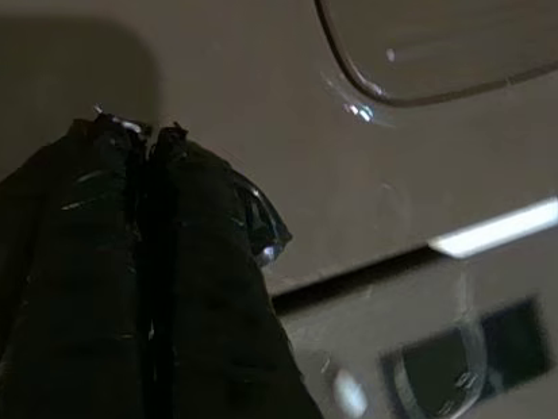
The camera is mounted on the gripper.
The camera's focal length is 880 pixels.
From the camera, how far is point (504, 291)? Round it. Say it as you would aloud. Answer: seven inches
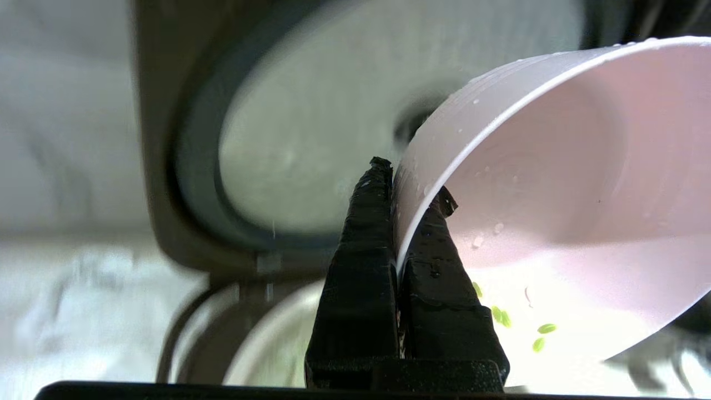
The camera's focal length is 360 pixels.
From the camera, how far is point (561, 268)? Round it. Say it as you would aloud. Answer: seven inches
